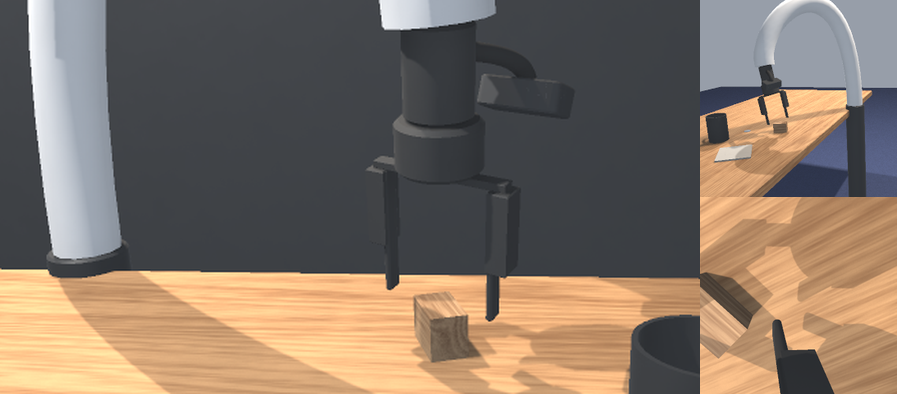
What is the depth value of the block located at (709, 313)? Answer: 14.6 cm
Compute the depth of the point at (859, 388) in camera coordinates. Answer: 20.5 cm
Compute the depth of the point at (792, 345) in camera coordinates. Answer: 19.3 cm
